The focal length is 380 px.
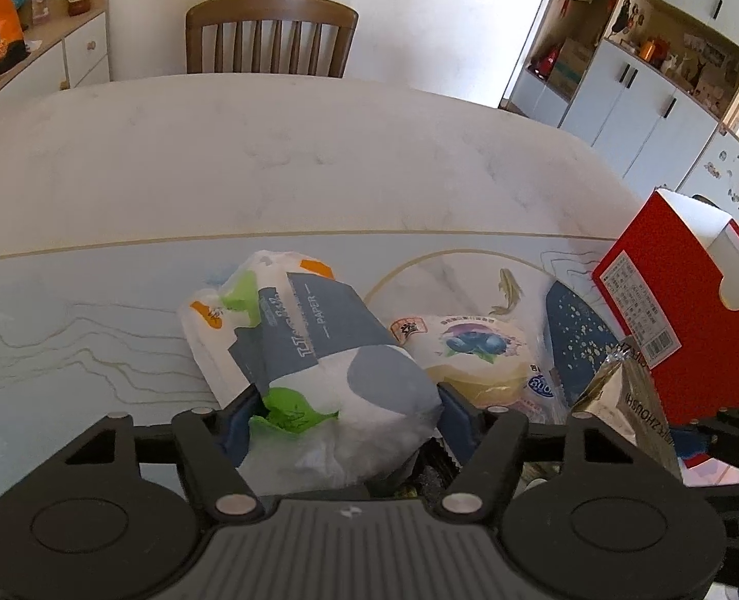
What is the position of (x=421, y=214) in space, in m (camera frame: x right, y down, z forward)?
(0.043, -0.069, 0.305)

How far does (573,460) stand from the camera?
0.069 meters

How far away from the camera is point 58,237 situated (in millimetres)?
173

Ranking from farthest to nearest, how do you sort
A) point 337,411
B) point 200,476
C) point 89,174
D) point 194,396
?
point 89,174 > point 194,396 > point 337,411 > point 200,476

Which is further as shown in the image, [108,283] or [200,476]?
[108,283]

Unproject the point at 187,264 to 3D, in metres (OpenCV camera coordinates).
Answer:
(-0.102, -0.020, 0.198)

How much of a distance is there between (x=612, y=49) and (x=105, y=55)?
8.375 feet

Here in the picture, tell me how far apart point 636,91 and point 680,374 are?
2.289 m

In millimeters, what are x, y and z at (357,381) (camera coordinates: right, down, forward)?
(-4, 26, 123)

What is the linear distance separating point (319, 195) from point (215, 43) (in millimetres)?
858

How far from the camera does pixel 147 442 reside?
0.258ft

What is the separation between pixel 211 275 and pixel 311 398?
0.116 metres

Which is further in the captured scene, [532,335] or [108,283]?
[532,335]

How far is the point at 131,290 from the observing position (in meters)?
0.175

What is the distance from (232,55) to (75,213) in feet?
2.933

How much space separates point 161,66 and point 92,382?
38.04 inches

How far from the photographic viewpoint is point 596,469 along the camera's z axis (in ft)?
0.206

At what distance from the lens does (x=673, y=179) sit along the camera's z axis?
1.542 meters

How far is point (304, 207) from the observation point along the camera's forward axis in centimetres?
26.1

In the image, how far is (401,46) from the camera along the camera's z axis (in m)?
0.995

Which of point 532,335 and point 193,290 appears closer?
point 193,290

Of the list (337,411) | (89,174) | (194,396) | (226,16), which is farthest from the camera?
(226,16)

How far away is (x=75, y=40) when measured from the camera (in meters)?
0.592
